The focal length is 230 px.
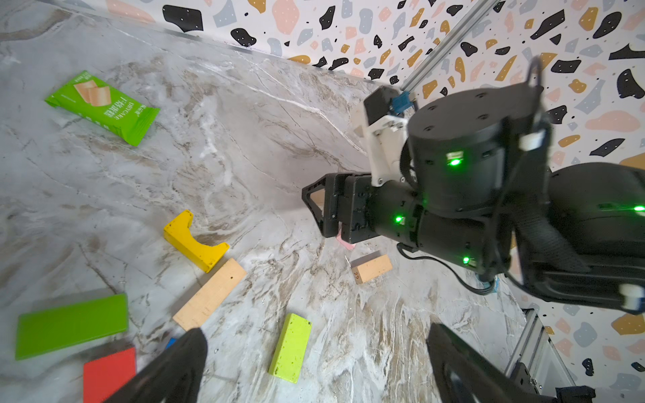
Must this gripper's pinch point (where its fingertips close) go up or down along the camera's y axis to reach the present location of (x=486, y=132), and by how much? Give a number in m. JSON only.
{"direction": "up", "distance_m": 0.091}

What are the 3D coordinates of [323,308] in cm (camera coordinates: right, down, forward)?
(0.6, 12.2, 30.7)

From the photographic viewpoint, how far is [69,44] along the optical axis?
0.268 meters

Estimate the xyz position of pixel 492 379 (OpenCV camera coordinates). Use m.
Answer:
(0.049, 0.044, 0.063)

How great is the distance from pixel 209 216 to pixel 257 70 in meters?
0.287

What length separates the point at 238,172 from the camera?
0.318 meters

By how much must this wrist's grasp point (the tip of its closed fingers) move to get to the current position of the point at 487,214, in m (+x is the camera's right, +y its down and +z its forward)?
(0.115, -0.049, 0.059)

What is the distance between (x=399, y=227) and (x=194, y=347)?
0.588 feet

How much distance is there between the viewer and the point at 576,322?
0.573 m

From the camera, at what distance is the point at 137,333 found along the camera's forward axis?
0.671 ft

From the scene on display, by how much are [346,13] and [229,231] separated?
0.489 meters

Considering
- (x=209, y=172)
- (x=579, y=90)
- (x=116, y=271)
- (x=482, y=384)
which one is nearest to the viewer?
(x=482, y=384)

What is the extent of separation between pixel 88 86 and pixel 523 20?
866 millimetres

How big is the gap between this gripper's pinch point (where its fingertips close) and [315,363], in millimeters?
218

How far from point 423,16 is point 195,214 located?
26.75 inches

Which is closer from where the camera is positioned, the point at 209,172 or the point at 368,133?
the point at 368,133

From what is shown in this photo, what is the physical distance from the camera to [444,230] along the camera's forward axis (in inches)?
7.15

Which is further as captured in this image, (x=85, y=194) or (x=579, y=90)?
(x=579, y=90)

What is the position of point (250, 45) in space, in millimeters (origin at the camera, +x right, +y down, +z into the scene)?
(-136, -309, 450)

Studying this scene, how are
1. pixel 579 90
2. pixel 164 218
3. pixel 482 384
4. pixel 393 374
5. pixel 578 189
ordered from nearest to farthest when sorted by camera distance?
pixel 482 384
pixel 578 189
pixel 164 218
pixel 393 374
pixel 579 90

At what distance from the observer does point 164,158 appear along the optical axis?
10.77 inches

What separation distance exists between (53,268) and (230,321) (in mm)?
157

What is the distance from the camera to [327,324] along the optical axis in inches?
11.84

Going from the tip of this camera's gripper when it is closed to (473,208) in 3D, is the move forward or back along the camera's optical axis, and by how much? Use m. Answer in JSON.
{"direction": "forward", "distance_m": 0.053}

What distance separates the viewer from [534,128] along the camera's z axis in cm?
11.4

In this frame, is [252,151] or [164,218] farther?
[252,151]

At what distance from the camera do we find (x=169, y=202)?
25.9 cm
